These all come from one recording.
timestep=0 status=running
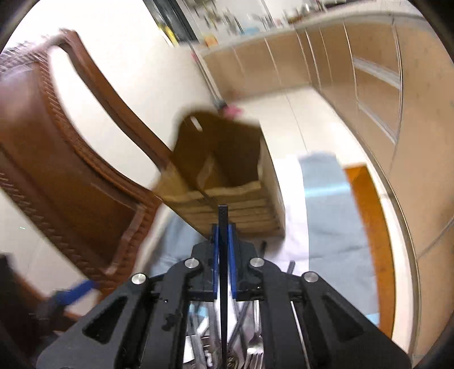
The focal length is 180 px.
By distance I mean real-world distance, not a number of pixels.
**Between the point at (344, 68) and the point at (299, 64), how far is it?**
108.3 cm.

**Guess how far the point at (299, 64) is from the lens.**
148.7 cm.

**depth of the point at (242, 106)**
190.0 cm.

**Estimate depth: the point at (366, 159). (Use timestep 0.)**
71.6 cm.

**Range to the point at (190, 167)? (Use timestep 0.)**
25.9 cm.

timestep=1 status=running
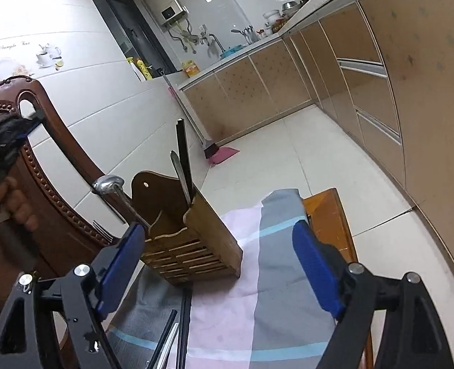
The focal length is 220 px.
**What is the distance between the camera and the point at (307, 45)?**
108.5 cm.

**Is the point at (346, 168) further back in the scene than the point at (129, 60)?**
No.

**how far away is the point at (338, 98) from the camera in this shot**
106.5 cm.

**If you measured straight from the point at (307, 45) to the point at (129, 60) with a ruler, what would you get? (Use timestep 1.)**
135.6 cm.

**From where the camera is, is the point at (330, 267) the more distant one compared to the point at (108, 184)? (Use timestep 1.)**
No.

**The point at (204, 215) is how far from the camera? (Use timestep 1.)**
31.3 cm.

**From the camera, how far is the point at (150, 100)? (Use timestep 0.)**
90.8 cm.

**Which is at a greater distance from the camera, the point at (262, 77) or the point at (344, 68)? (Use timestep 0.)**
The point at (262, 77).

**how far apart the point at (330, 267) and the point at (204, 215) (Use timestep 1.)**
24.3 cm.

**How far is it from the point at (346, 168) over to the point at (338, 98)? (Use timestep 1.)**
39.8 cm.

